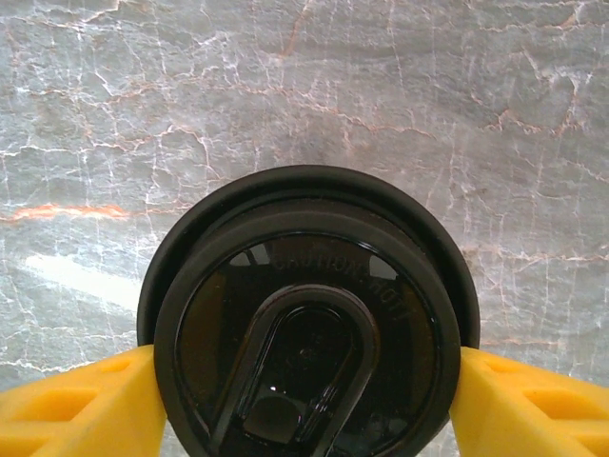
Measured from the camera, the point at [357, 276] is 3.3 in away.
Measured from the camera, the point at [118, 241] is 7.3 in away.
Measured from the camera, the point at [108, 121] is 6.9 in away.
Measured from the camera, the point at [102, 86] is 6.8 in away.
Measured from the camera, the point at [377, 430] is 3.5 in away.
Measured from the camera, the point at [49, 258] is 7.3 in away.
